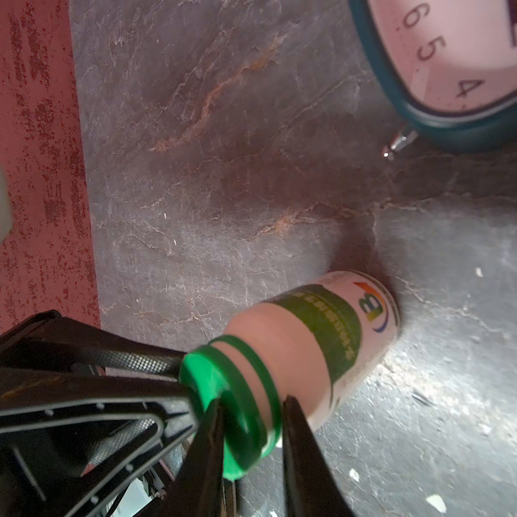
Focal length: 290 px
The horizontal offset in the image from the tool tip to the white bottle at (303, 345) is 22 millimeters to the right.
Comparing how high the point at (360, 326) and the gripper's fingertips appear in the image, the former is higher.
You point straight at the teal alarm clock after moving 66 millimeters to the right and 94 millimeters up.
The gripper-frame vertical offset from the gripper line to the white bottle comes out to 9 millimeters up.
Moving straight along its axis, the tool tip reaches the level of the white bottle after 21 millimeters.
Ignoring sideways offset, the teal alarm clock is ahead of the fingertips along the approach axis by 33 millimeters.
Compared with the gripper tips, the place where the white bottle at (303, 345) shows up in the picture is higher.
